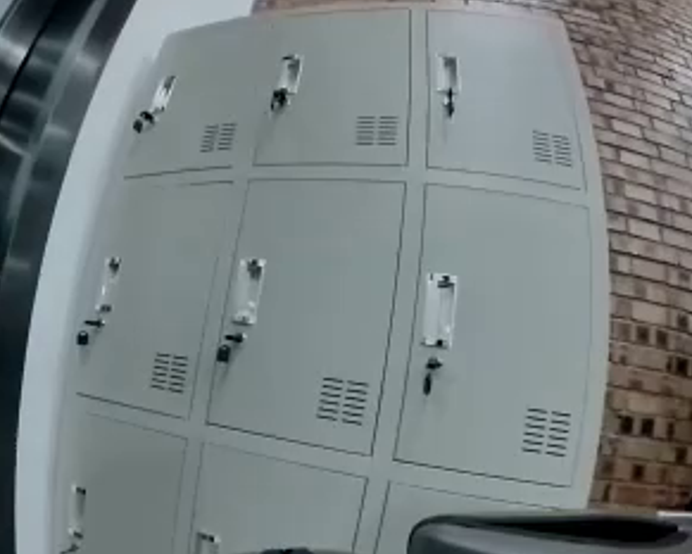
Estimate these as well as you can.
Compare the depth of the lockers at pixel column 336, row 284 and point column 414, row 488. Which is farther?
The lockers at pixel column 336, row 284
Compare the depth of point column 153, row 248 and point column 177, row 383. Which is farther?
Point column 153, row 248
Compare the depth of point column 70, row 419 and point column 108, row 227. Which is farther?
Point column 108, row 227
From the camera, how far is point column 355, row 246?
About 56.2 cm
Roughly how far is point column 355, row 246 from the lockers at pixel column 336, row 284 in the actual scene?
About 6.6 cm
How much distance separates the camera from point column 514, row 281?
About 52.3 cm
